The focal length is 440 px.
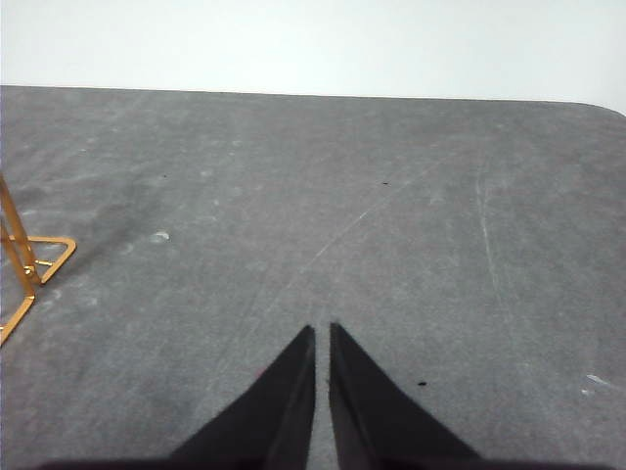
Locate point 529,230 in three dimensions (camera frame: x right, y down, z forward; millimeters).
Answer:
(182, -3, 387)

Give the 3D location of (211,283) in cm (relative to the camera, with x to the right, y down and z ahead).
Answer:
(-7.8, 3.6, 31.6)

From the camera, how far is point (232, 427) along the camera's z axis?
0.244ft

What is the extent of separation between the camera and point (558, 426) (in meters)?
0.231

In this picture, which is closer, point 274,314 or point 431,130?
point 274,314

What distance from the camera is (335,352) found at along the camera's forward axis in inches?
4.08

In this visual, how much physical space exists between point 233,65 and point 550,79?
476mm

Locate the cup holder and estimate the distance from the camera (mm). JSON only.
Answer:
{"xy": [24, 258], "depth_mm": 289}

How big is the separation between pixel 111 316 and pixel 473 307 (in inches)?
9.47

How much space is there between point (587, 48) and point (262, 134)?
489 mm

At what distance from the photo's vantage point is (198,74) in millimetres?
674

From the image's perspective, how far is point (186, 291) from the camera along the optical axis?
0.308m

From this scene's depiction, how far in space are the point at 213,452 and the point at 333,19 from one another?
65.5cm

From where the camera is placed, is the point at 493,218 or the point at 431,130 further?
the point at 431,130

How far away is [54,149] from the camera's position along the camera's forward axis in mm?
492

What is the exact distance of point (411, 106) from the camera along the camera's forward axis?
2.172 ft

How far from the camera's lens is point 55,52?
2.165 feet

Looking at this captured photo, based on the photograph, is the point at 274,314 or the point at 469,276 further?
the point at 469,276
